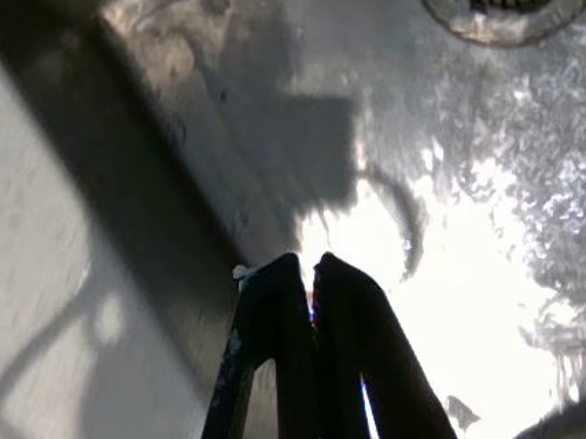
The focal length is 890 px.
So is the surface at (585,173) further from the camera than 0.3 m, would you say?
yep
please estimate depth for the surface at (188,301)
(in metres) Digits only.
0.418
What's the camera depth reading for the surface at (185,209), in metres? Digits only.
0.559
